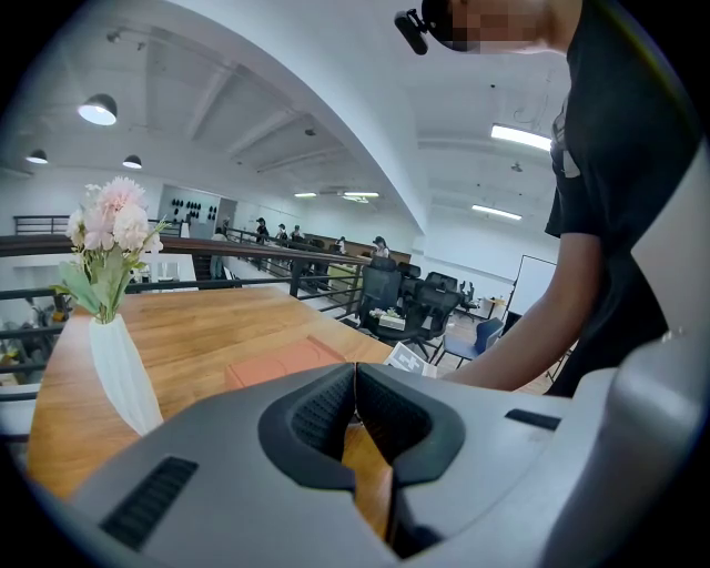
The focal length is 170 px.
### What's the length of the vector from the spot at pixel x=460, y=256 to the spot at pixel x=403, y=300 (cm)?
My estimate is 371.2 cm.

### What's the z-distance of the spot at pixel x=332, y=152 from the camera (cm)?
It's 383.7 cm away.

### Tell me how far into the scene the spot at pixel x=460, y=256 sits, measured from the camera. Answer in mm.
4899 mm from the camera.

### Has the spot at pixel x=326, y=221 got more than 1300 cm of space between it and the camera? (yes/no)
No

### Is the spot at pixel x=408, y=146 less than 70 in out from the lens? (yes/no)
No

